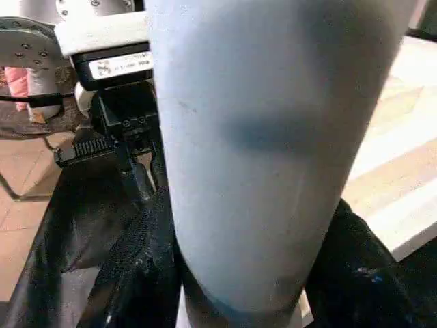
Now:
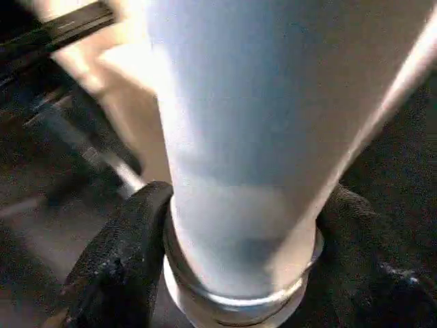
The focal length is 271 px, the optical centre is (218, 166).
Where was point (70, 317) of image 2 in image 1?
on the gripper
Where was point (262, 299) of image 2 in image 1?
out of view
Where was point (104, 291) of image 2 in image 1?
on the gripper
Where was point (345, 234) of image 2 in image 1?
on the gripper
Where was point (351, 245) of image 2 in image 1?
on the gripper
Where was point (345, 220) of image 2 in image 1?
on the gripper
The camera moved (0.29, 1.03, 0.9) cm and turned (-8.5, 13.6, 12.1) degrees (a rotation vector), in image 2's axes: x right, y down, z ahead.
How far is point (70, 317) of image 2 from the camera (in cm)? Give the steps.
In image 1: it moves with the camera, so can't triangulate
Depth by eye ≈ 5.5 cm
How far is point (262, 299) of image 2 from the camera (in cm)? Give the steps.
In image 1: out of view, so can't triangulate
Depth by eye ≈ 8.1 cm
